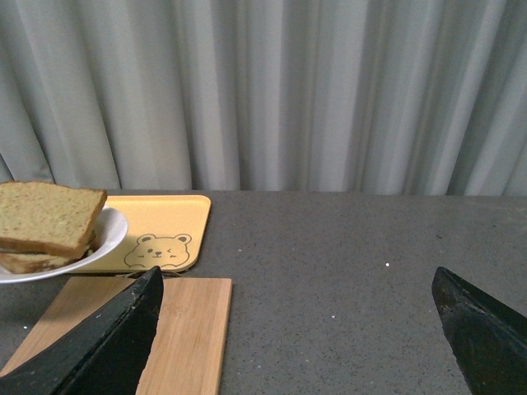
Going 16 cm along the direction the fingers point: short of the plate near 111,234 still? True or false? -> true
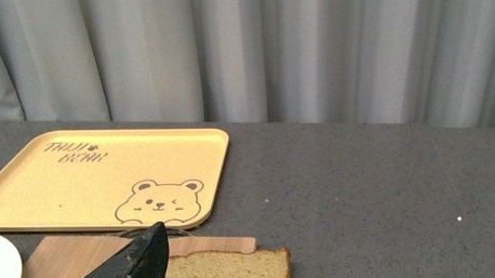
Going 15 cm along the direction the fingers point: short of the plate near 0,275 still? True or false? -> true
